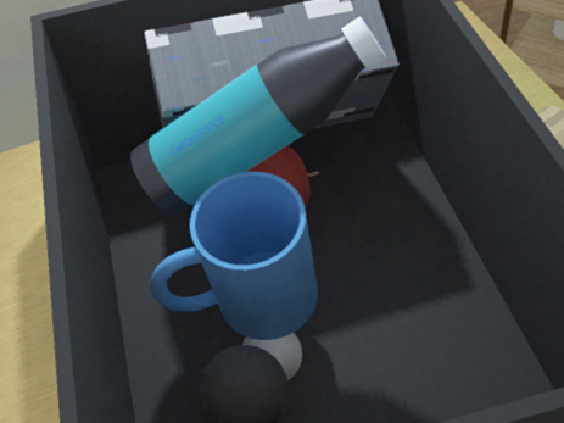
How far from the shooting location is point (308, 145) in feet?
2.274

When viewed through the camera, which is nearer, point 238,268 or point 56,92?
point 238,268

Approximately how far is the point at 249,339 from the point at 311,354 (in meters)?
0.056

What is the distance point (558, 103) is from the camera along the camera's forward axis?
70.7cm

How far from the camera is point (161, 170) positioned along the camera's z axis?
47.1cm

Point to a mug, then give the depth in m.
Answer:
[244, 237], 0.532 m

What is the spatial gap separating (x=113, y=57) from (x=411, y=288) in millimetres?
301

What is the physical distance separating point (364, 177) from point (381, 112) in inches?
3.26

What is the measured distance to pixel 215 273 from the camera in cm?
45.8

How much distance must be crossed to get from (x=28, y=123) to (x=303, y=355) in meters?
0.496

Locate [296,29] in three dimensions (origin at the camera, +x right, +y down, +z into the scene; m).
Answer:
(0.011, -0.130, 0.541)

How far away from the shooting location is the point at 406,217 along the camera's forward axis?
0.631 meters

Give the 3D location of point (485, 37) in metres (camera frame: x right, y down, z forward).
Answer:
(0.207, -0.177, 0.775)

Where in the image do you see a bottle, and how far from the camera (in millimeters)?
(252, 117), 455 millimeters

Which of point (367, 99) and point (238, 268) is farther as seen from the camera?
point (367, 99)

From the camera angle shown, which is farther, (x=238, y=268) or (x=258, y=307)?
(x=258, y=307)

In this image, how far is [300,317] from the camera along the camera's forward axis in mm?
512

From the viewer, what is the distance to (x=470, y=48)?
511 millimetres

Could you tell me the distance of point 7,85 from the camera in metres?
0.834
